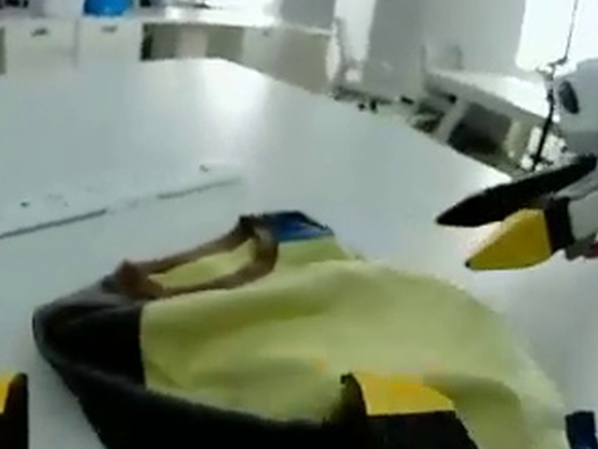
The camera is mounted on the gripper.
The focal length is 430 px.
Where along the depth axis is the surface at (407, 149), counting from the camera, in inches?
It's about 27.3 inches away.

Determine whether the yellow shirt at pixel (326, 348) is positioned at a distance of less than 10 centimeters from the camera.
nope

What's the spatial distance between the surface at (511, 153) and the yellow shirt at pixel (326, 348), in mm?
About 2675 millimeters.

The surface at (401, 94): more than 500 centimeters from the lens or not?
nope

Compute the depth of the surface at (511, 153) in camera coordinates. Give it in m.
That's 2.465 meters.

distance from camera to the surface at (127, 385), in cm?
It's roughly 17.9 centimeters from the lens.

